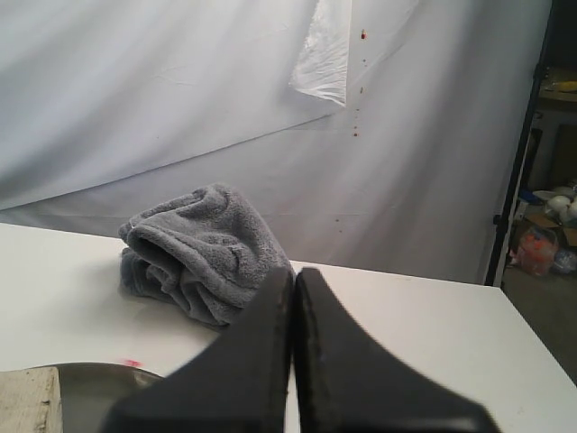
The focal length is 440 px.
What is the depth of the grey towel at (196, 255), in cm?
55.5
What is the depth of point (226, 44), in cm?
114.2
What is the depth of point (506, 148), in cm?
120.3
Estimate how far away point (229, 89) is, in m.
1.175
